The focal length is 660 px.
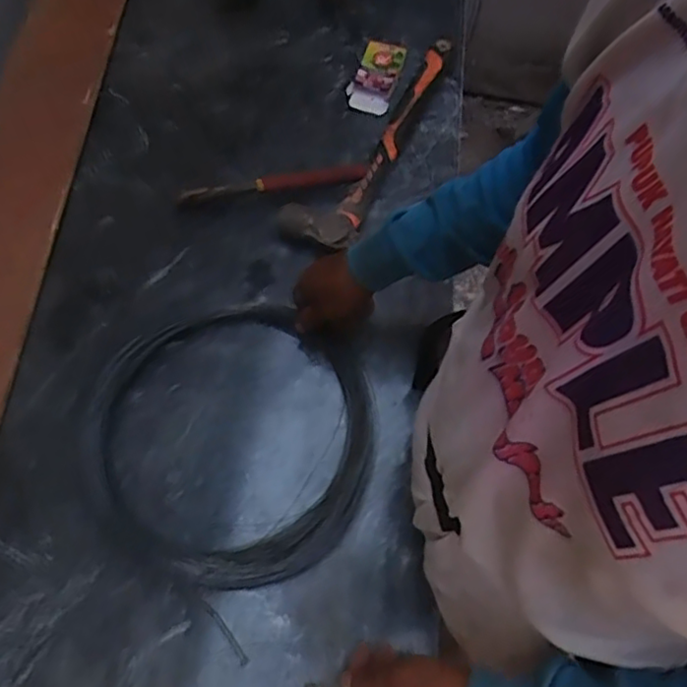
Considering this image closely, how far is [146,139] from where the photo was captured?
0.842m

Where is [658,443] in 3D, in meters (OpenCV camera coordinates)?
(0.120, 0.038, 0.250)

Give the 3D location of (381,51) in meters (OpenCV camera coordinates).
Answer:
(0.051, -0.395, 0.891)

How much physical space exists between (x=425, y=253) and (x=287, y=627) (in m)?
0.364

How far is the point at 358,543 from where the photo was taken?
0.635 meters

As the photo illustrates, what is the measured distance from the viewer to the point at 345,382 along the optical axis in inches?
27.63

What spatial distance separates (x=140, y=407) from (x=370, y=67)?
536 mm

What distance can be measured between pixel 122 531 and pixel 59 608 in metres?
0.084

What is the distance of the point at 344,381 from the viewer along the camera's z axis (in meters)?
0.702

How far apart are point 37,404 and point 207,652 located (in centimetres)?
29.9

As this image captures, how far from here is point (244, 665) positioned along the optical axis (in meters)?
0.594

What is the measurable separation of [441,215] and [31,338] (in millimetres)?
454

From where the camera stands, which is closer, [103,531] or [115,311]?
[103,531]

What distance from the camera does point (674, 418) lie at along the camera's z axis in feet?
0.795

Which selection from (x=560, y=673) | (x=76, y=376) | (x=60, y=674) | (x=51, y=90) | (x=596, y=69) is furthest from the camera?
(x=51, y=90)

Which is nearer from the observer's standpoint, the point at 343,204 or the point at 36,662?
the point at 36,662

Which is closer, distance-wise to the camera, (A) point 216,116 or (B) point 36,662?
(B) point 36,662

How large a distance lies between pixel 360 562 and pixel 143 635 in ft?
0.688

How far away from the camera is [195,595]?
0.616 meters

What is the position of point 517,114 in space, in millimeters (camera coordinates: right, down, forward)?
(486, -640, 1842)

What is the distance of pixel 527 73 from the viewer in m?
1.868

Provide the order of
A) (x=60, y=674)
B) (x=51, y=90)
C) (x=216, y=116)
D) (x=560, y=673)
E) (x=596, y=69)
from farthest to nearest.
1. (x=51, y=90)
2. (x=216, y=116)
3. (x=60, y=674)
4. (x=560, y=673)
5. (x=596, y=69)

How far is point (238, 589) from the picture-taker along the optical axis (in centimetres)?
62.0
